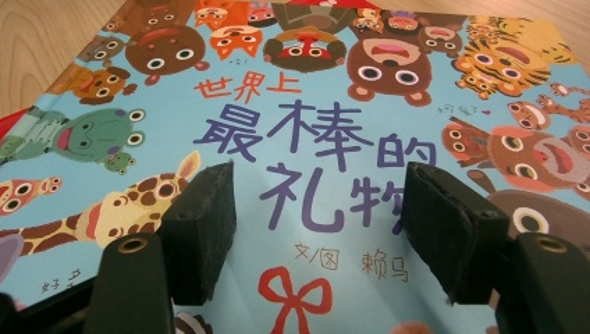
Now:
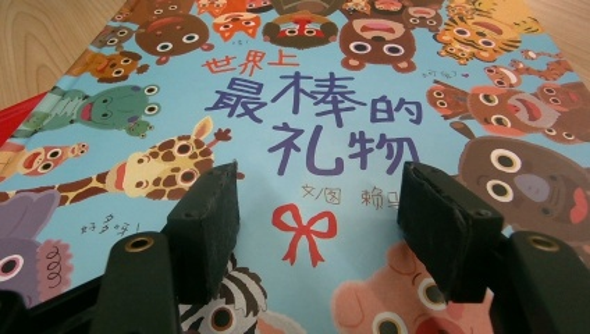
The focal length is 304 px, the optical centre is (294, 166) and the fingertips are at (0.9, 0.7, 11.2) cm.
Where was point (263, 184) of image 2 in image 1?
[252, 240]
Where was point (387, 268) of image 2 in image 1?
out of view
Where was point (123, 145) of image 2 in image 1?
[99, 182]
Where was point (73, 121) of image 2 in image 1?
[48, 150]
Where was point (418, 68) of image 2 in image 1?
[433, 102]
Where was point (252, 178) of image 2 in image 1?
[240, 232]
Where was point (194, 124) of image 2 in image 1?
[180, 160]
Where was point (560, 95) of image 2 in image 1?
out of view
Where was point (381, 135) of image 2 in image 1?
[389, 184]
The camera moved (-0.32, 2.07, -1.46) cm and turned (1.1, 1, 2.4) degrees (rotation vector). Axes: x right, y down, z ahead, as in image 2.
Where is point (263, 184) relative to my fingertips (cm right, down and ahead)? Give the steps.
In image 1: (252, 240)
Lens distortion: small
Without the rotation = (252, 240) rotated by (-1.1, -1, -2.4) degrees = (250, 248)
Shift in y = 248 - 184 = 64 px
Pixels from centre = 248 - 166 = 82 px
Depth = (focal length · move down - pixels from centre · move ahead) / shift = (304 · 2.07 - 82 · (-1.46)) / 64 = (629.28 - (-119.72)) / 64 = 749 / 64 = 11.7 cm
Right of the camera = (x - centre x) · depth / focal length = (263 - 294) · 11.7 / 304 = -1.2 cm
Down from the camera = (y - centre y) · depth / focal length = (184 - 166) · 11.7 / 304 = 0.7 cm
Offset = (right, down, depth) - fingertips = (-1.2, 0.7, 11.7) - (0.9, 0.7, 11.2) = (-2.1, 0.0, 0.5) cm
Between the fingers? maybe
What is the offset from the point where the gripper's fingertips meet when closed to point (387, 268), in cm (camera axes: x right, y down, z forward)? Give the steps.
In image 1: out of view, so can't triangulate
Estimated depth ≈ 9.8 cm
Right of the camera = (x - centre x) · depth / focal length = (387 - 294) · 9.8 / 304 = 3.0 cm
Down from the camera = (y - centre y) · depth / focal length = (268 - 166) · 9.8 / 304 = 3.3 cm
Offset = (right, down, depth) - fingertips = (3.0, 3.3, 9.8) - (0.9, 0.7, 11.2) = (2.1, 2.6, -1.4) cm
Between the fingers? no
